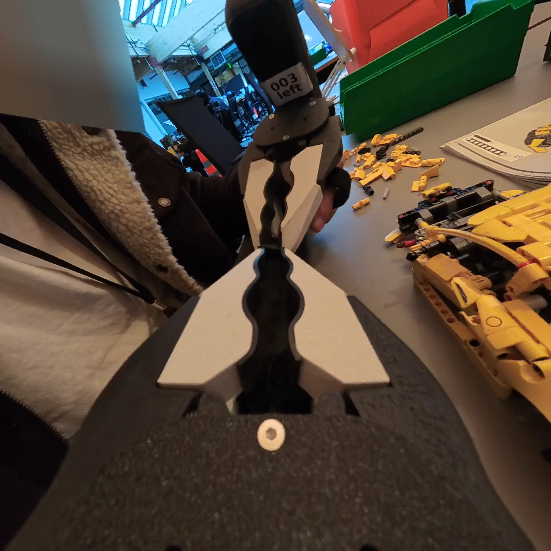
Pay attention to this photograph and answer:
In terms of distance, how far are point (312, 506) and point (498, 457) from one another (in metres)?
0.142

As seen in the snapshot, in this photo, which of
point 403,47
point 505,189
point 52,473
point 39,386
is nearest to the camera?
point 52,473

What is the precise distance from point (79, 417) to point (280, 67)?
1.108 ft

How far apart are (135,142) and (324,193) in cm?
26.7

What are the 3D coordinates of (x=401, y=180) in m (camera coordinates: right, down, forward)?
(0.182, -0.137, 0.332)

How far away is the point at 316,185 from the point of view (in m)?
0.171

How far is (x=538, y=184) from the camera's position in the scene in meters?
0.219

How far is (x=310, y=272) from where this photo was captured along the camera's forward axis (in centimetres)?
10.9

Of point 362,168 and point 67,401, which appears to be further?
point 362,168

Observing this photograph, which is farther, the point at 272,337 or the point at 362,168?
the point at 362,168

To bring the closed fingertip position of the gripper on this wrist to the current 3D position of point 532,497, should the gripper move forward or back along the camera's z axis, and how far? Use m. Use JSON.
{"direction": "back", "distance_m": 0.047}

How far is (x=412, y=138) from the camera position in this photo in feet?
1.337

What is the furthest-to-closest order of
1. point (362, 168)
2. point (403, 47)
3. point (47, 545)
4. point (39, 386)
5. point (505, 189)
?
point (403, 47)
point (362, 168)
point (505, 189)
point (39, 386)
point (47, 545)

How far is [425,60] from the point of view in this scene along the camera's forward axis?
1.294ft

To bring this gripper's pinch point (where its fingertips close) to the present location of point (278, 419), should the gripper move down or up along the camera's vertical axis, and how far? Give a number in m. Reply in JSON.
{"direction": "down", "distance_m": 0.048}

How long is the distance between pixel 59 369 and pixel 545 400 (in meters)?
0.313

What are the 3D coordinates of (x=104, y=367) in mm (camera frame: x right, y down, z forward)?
(-167, 90, 226)

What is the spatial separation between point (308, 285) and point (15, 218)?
267mm

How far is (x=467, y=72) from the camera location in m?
0.401

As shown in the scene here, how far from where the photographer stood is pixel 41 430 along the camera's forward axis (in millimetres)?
164

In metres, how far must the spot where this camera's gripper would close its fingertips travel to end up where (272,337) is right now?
0.094

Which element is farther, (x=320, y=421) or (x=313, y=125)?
(x=313, y=125)

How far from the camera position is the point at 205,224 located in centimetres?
34.9

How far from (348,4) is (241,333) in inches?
44.85

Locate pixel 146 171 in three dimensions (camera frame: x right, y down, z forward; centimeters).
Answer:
(-16.8, -13.5, 30.1)

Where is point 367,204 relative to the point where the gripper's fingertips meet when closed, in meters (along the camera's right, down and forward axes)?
(0.133, -0.087, 0.178)

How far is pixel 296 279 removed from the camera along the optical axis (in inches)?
4.15
